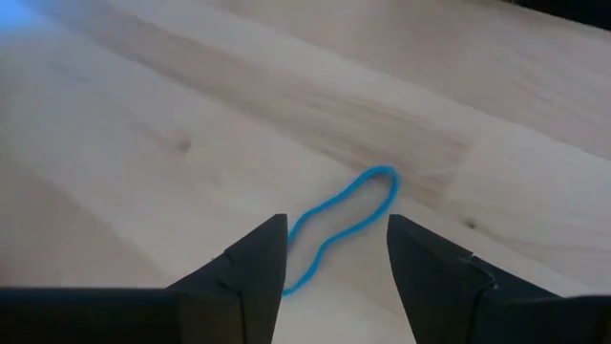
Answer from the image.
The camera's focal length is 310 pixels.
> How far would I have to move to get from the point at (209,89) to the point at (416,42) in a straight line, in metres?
0.108 metres
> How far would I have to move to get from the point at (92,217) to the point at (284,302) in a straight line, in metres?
0.128 metres
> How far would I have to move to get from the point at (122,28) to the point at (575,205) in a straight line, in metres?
0.253 metres
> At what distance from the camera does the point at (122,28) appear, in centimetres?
19.0 centimetres
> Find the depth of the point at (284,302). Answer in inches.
5.8 inches
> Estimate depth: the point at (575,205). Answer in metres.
0.119 metres
